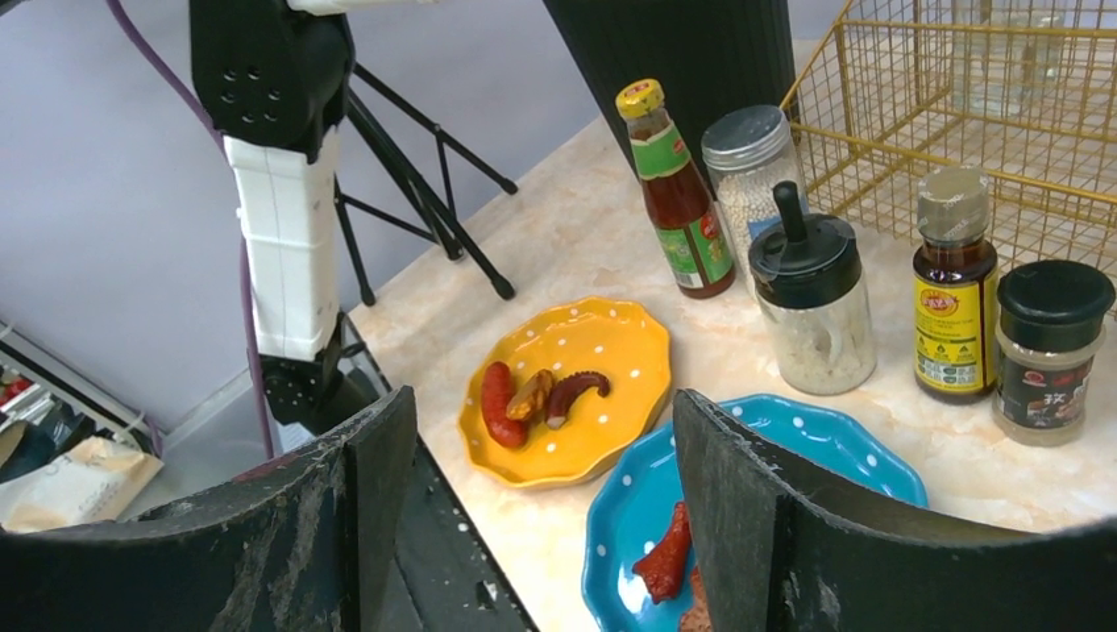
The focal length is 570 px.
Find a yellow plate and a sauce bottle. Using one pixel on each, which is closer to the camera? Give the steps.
Yellow plate: at (594, 335), depth ≈ 52.2 cm
Sauce bottle: at (676, 194), depth ≈ 43.7 cm
Compare the depths: 43.7 < 52.2
Closer to the camera: sauce bottle
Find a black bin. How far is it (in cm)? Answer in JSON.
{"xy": [704, 45], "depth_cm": 48.4}
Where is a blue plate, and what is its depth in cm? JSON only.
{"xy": [819, 433], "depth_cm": 35.6}
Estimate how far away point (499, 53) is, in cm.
82.6
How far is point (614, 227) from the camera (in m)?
0.648
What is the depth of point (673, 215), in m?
0.449
